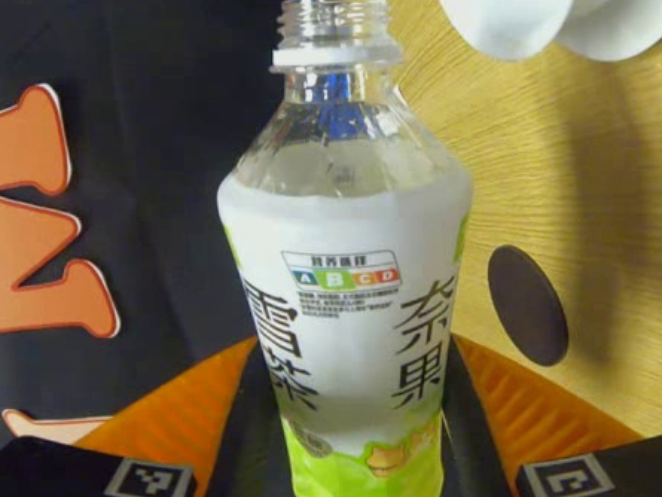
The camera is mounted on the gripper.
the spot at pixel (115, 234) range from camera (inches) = 21.7
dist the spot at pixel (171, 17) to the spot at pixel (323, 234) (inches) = 22.4
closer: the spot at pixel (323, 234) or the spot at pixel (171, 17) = spot at pixel (323, 234)
